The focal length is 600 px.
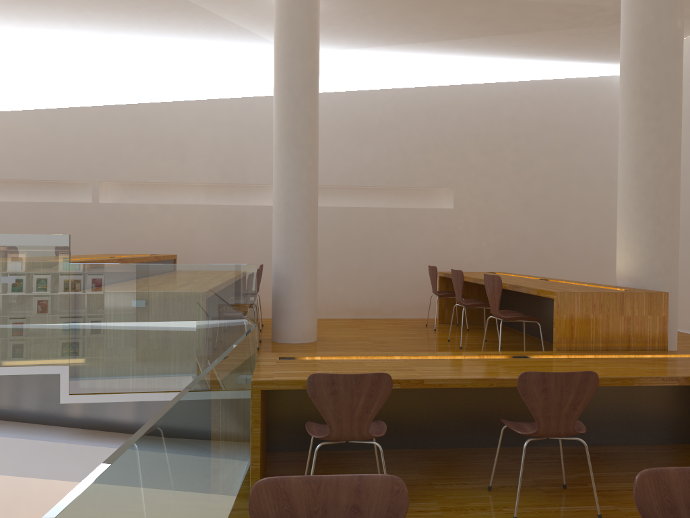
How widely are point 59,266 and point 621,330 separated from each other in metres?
3.52

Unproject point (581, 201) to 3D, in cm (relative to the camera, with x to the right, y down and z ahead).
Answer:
(303, -74, 764)

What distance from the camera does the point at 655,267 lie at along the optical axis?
4.36 m

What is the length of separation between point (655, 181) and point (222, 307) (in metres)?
3.21

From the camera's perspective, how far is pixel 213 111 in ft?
23.7

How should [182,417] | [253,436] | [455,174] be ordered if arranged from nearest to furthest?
[182,417], [253,436], [455,174]

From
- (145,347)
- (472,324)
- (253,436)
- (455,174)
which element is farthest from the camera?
(455,174)

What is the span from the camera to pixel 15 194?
726 cm

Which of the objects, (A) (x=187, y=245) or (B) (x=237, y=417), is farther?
(A) (x=187, y=245)

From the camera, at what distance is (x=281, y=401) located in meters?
3.66

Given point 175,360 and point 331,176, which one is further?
point 331,176

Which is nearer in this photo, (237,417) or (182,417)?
(182,417)

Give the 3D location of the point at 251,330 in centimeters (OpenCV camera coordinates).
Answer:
(-54, 41, 345)

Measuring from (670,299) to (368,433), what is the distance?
9.37 feet

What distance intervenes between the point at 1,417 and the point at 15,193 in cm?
442

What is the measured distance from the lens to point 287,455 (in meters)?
3.60

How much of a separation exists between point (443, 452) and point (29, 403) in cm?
258

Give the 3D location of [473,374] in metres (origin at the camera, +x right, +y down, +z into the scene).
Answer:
(0.67, 0.60, 3.10)

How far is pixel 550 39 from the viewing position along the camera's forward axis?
6.61 m

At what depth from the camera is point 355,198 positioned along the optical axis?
761 centimetres

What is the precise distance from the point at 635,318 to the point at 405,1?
3.63 m

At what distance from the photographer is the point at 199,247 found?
23.8 ft

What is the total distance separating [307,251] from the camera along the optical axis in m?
5.49
